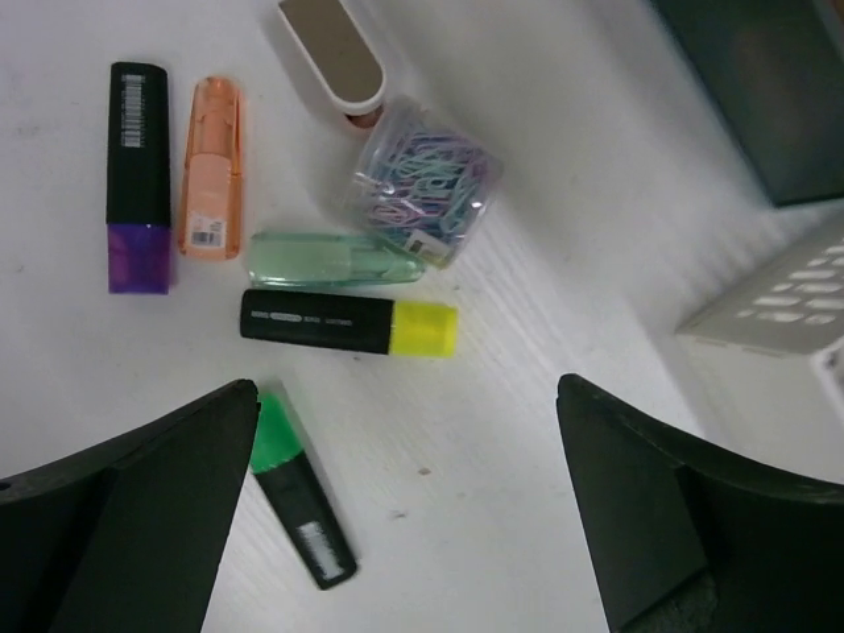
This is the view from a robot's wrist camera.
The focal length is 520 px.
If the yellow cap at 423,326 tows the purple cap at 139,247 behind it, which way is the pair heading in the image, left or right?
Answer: right
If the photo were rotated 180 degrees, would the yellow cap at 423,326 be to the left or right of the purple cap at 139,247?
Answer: left
